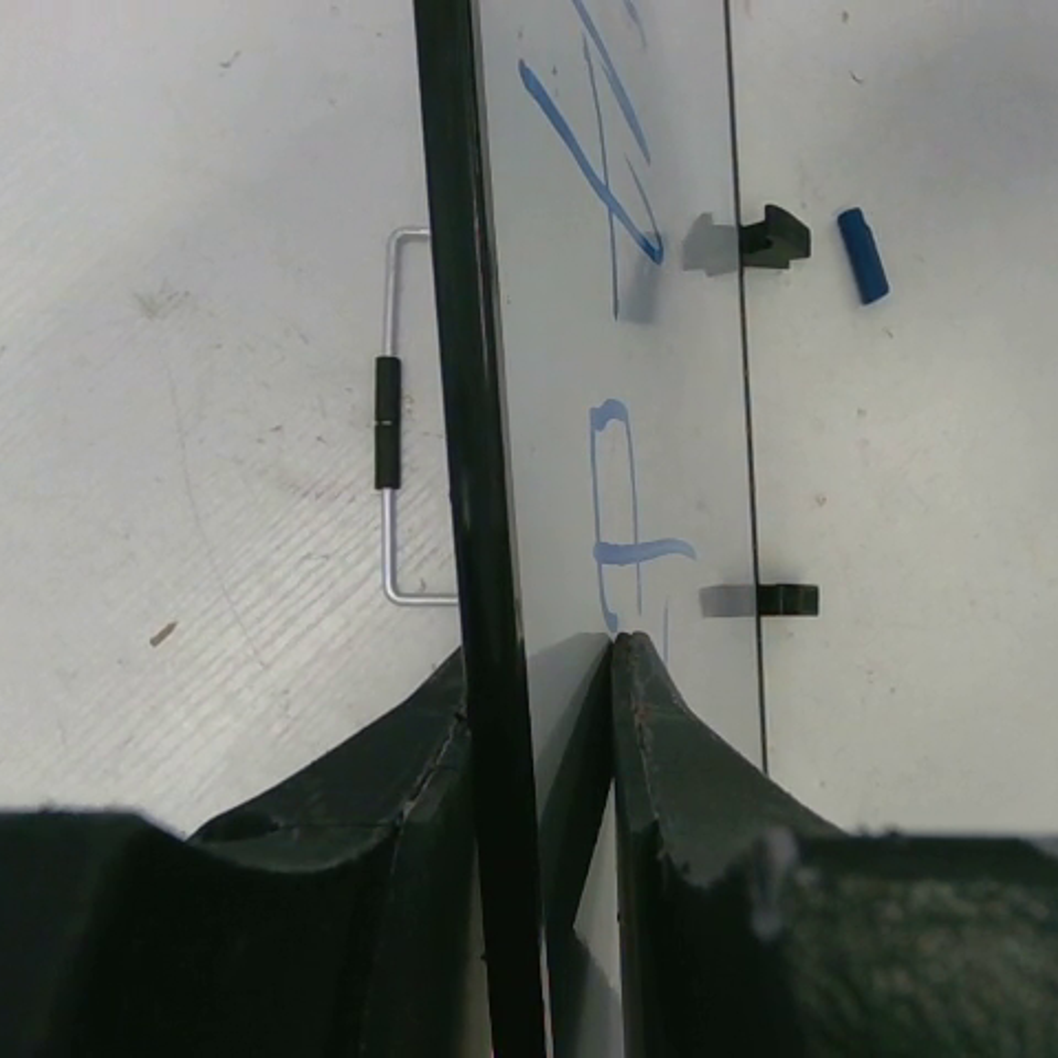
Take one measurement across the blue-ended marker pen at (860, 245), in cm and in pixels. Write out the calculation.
Actual span ≈ 4.1 cm
Edge pixels: (849, 209), (877, 300)
Span in the image = √((877 - 849)² + (300 - 209)²) = 95 px
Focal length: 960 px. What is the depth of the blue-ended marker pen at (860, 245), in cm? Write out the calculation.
Depth = focal length × actual span / span in the image = 960 × 4.1 / 95 = 41.4 cm
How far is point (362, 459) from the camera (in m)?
0.383
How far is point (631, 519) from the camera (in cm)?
16.6
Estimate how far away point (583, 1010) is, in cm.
11.4
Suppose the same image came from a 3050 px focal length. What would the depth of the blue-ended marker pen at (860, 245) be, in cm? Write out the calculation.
Depth = focal length × actual span / span in the image = 3050 × 4.1 / 95 = 131.6 cm
